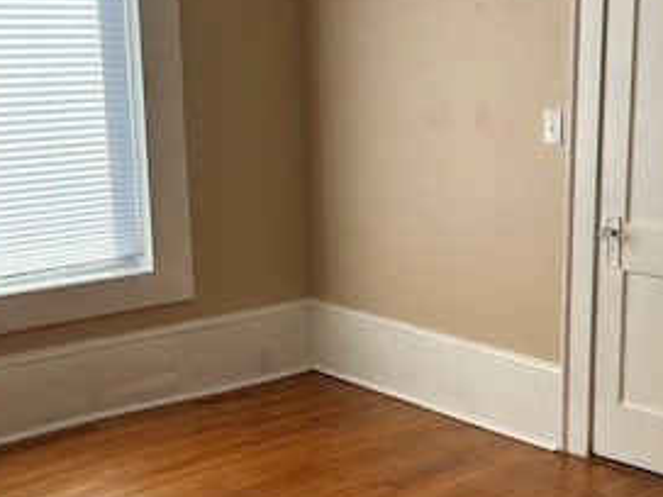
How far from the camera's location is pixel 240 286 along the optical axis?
5.11 metres

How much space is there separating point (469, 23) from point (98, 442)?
86.5 inches

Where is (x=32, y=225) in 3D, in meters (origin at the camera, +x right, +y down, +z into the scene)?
(-1.15, -0.09, 4.46)

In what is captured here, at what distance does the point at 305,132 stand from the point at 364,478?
1.86 m

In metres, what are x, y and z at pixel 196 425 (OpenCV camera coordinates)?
(-0.55, 0.73, 4.64)

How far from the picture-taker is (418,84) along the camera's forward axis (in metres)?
4.65

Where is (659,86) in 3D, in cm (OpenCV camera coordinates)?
(111, -55, 371)

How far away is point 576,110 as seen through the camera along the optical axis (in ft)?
13.1

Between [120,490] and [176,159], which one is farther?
[176,159]

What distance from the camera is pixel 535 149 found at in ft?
13.8

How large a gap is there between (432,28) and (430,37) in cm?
4

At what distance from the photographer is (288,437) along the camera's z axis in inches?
176

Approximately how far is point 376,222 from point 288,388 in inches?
34.1

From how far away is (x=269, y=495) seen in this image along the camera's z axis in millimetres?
3890

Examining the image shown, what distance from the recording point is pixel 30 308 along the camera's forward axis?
4.46m

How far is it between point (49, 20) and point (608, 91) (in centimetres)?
213

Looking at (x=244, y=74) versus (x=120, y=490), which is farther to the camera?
(x=244, y=74)

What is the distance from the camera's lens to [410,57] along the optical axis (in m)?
4.66

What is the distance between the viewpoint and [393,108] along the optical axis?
479 centimetres

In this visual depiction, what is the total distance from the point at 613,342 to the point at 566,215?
0.50m
